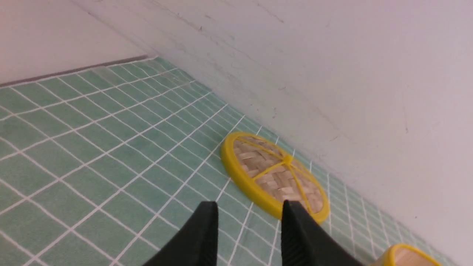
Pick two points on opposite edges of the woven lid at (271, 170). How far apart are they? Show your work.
True span: about 19.7 cm
Opposite edges: (231, 143), (323, 206)
Span in the image = sqrt((323 - 231)^2 + (206 - 143)^2) = 112 px
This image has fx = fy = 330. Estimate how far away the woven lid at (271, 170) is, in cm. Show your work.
Depth = focal length * true span / span in the image = 330 * 19.7 / 112 = 58.0 cm
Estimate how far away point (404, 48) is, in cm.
69.3
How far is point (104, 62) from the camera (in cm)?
62.5
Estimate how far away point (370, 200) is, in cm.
81.0
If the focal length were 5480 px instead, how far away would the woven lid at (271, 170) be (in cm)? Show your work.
Depth = focal length * true span / span in the image = 5480 * 19.7 / 112 = 963.9 cm
